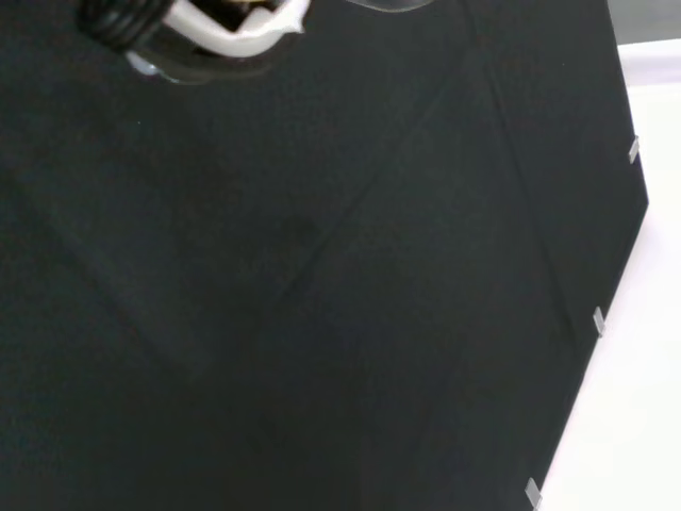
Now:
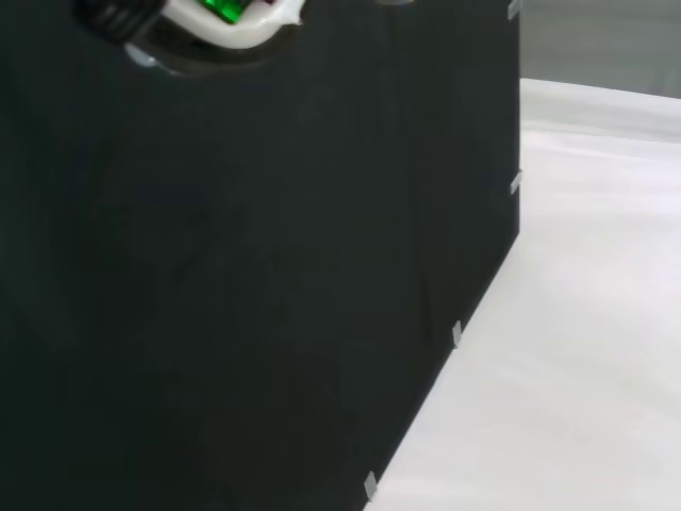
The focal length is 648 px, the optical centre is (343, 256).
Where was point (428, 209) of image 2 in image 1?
[541, 193]
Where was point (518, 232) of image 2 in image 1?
[647, 202]
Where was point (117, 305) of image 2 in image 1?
[243, 330]
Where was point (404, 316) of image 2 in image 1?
[537, 309]
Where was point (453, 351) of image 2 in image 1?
[599, 341]
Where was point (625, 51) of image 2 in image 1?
out of view
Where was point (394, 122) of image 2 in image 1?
[487, 109]
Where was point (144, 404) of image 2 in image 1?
[285, 425]
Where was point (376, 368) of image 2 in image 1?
[516, 368]
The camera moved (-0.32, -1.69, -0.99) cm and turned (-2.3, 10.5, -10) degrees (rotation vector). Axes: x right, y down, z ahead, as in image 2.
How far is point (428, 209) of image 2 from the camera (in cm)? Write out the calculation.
In image 1: (541, 193)
Lens distortion: small
Corrected for the turn = (541, 193) rotated by (2.3, -10.5, 10) degrees = (428, 194)
Parallax in y = 194 − 209 = -15 px
Pixels from centre = 194 − 256 = -62 px
Depth = (focal length × move down − pixels from centre × move ahead) / parallax = (648 × (-1.69) − (-62) × (-0.99)) / (-15) = (-1095.12 − 61.38) / (-15) = -1156.5 / (-15) = 77.1 cm
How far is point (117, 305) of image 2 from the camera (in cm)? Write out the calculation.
In image 1: (243, 330)
Lens distortion: small
Corrected for the turn = (243, 330) rotated by (2.3, -10.5, 10) degrees = (108, 277)
Parallax in y = 277 − 305 = -28 px
Pixels from centre = 277 − 256 = 21 px
Depth = (focal length × move down − pixels from centre × move ahead) / parallax = (648 × (-1.69) − 21 × (-0.99)) / (-28) = (-1095.12 − (-20.79)) / (-28) = -1074.33 / (-28) = 38.4 cm
